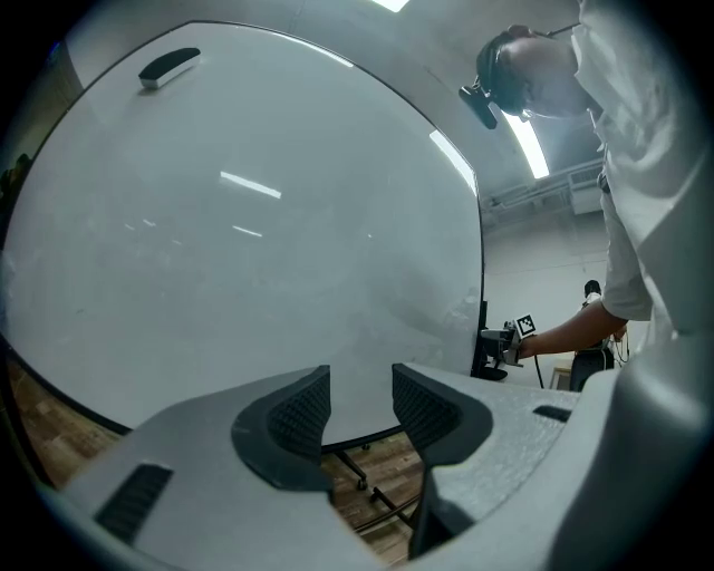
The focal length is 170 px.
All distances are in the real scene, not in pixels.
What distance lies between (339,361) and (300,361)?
66 millimetres

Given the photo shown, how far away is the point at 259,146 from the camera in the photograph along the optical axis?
0.676 ft

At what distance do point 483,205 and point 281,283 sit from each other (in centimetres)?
342.0

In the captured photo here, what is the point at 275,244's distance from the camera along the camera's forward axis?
223 mm

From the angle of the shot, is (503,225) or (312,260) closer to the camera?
(312,260)

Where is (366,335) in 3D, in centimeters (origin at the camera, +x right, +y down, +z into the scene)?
(1.2, 9.1, 29.0)

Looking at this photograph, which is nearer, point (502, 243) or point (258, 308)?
point (258, 308)

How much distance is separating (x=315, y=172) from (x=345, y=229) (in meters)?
0.115

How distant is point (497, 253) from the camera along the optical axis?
2.903 meters

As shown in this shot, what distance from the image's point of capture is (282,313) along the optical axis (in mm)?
224

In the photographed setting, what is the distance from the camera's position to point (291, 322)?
0.755ft

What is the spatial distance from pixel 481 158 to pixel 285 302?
3.179m

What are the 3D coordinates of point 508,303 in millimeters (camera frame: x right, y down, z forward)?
(2751, 378, 2530)

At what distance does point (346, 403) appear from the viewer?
0.265 metres

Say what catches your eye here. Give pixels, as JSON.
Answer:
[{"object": "black eraser", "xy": [171, 66]}]

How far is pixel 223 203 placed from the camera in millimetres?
185

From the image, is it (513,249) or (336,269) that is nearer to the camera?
(336,269)

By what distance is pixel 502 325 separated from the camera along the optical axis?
8.284 feet
